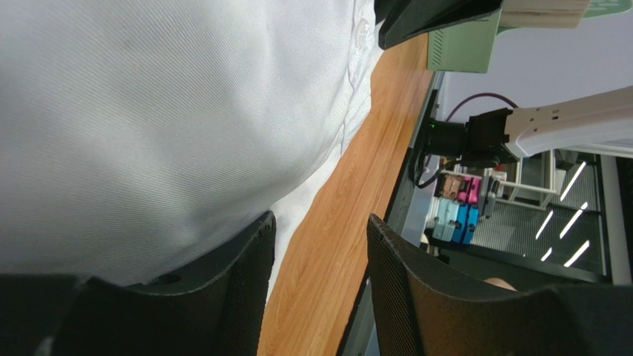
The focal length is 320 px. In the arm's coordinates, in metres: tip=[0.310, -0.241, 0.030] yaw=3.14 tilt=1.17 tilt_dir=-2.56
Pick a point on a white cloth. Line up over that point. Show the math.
White cloth: at (183, 104)
Going straight down, the gripper lands at: (271, 210)
Error right in the image ≈ -0.052 m
Error up in the image ≈ 0.058 m
Image right, in the arm's axes = (cos(yaw), sin(yaw)) = (cos(3.14), sin(3.14)) = (-1.000, 0.002)
Image up, in the arm's axes = (-sin(yaw), cos(yaw)) = (-0.002, -1.000)
Move = error right · image right + error up · image up = -0.052 · (-1.000, 0.002) + 0.058 · (-0.002, -1.000) = (0.052, -0.058) m
New position = tip + move = (0.310, -0.241) + (0.052, -0.058) = (0.362, -0.299) m
Length of the move = √(0.052² + (-0.058)²) = 0.078 m
Lined up before moving (within 0.02 m)? 0.078 ≥ 0.02, so no
